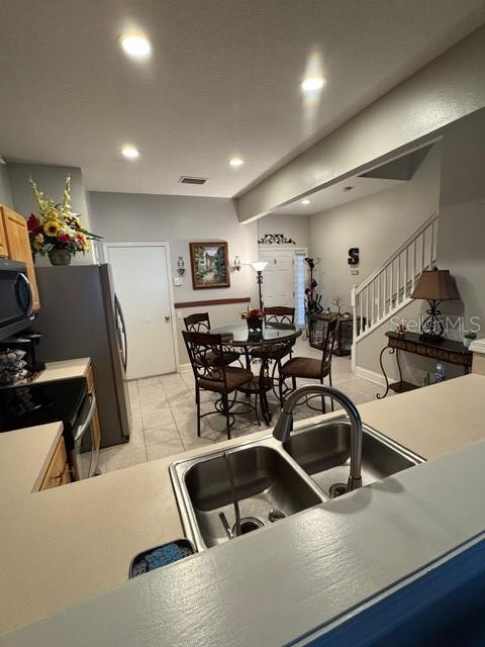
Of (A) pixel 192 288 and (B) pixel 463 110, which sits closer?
(B) pixel 463 110

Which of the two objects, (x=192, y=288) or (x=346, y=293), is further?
(x=346, y=293)

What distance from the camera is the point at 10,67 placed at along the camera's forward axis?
1.76 meters

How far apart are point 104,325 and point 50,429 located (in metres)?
1.42

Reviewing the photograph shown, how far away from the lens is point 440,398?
1425 mm

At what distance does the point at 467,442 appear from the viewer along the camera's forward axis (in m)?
1.10

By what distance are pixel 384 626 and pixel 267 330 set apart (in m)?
3.18

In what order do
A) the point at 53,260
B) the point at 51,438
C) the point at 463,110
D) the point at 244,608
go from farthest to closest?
the point at 53,260, the point at 463,110, the point at 51,438, the point at 244,608

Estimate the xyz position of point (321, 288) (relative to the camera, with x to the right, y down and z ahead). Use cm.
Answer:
(168, -74, 648)

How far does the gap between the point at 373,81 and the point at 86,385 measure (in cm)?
288

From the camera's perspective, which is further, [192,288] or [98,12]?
[192,288]

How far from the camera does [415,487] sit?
0.68m

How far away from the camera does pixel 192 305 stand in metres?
4.96

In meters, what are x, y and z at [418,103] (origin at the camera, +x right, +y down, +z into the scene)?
(1.16, -1.44, 2.01)

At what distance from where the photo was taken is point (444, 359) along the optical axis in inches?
113

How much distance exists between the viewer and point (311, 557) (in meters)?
0.53

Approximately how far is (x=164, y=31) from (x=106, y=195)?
315 cm

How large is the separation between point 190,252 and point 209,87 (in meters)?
2.89

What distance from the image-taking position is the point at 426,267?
363 centimetres

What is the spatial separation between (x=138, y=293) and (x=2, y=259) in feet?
10.0

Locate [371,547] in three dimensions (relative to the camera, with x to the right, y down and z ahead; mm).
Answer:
(230, 399, 545)

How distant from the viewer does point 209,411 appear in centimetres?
345

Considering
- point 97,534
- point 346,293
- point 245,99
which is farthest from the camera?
point 346,293
